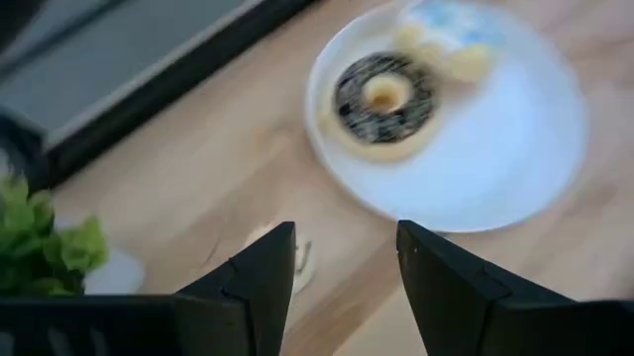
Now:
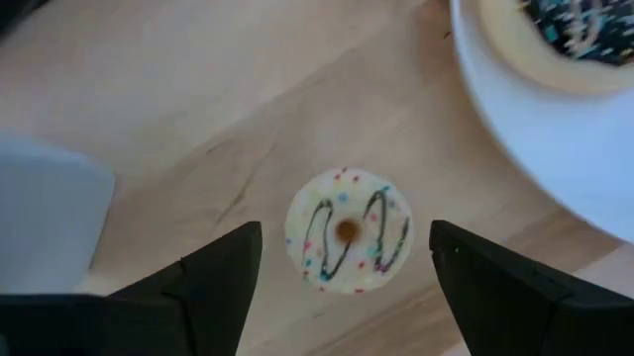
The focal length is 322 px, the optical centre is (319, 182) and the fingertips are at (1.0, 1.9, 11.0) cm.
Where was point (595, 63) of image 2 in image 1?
[380, 143]
